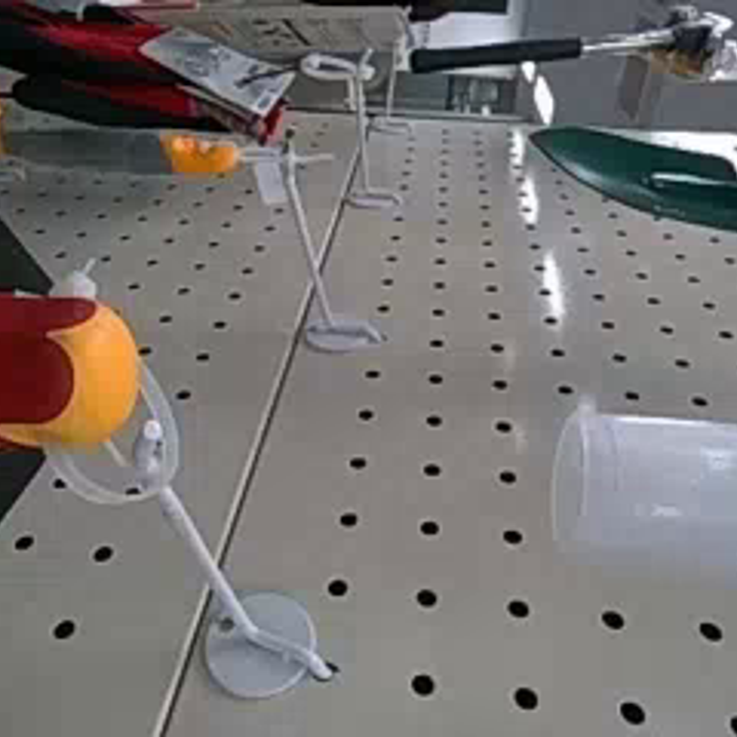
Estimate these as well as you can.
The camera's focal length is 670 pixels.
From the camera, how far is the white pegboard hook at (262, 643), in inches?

7.6

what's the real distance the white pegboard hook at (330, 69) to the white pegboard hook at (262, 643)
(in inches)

13.8

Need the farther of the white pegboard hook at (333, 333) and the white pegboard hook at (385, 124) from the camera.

white pegboard hook at (385, 124)

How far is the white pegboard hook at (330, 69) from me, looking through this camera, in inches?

16.5

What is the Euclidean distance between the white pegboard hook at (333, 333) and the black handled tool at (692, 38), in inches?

15.8

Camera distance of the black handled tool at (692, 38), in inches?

19.9

